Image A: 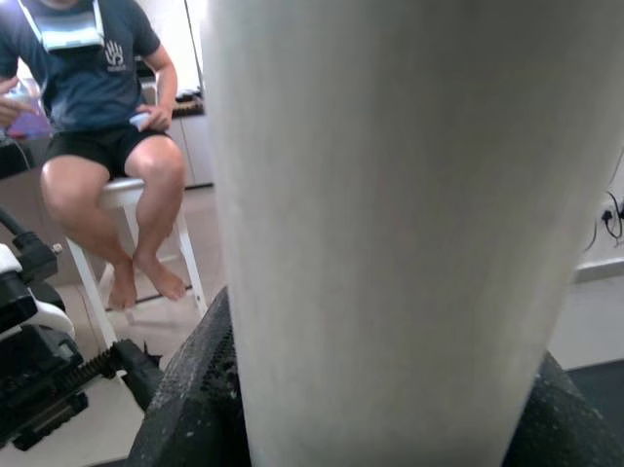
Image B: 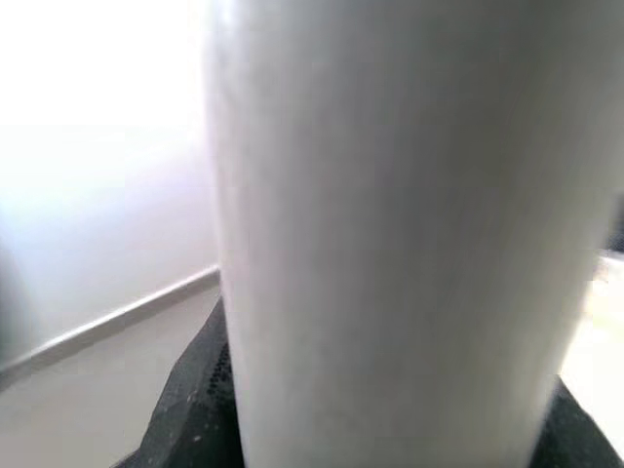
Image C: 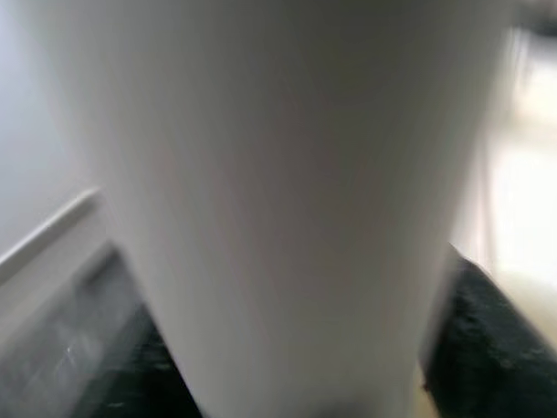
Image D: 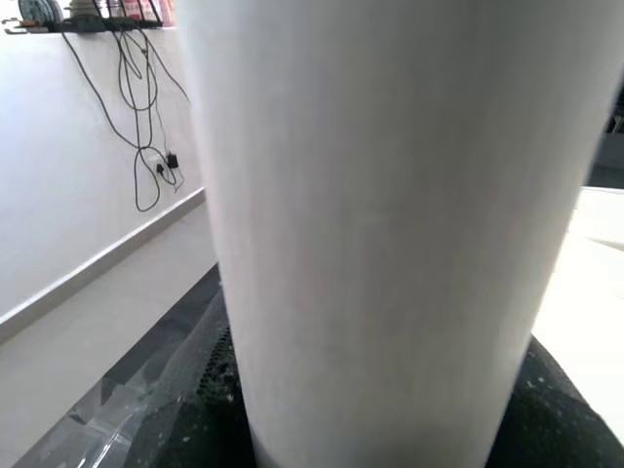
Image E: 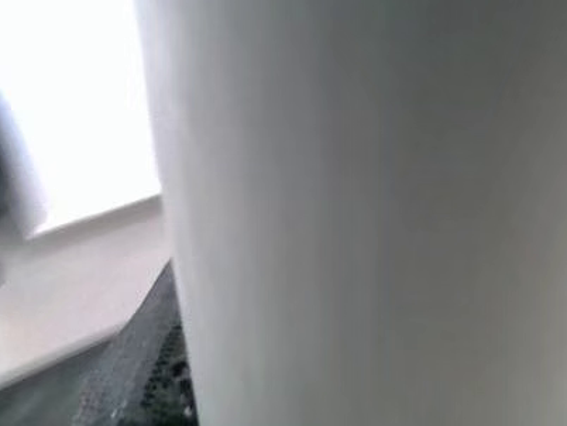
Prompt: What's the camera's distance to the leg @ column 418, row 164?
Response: About 4.2 centimetres

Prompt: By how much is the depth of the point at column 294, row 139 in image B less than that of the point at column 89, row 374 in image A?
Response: 16.6 centimetres

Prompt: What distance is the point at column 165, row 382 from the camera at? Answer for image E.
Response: About 6.5 centimetres

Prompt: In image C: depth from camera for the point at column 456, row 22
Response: About 4.0 centimetres

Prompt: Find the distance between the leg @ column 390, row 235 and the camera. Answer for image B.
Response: About 4.6 centimetres

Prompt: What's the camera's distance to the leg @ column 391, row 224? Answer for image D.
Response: About 4.3 centimetres

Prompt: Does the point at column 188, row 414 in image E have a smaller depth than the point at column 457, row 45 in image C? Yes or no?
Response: No

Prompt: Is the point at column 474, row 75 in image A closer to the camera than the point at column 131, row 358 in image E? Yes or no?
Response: Yes

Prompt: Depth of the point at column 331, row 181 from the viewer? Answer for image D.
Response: About 4.2 centimetres

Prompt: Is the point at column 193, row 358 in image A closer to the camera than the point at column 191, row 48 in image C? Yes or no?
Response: No

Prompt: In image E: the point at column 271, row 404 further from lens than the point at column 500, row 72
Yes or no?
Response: Yes

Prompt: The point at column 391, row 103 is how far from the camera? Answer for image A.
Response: About 4.0 centimetres

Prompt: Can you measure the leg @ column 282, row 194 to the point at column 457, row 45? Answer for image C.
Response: About 2.7 centimetres

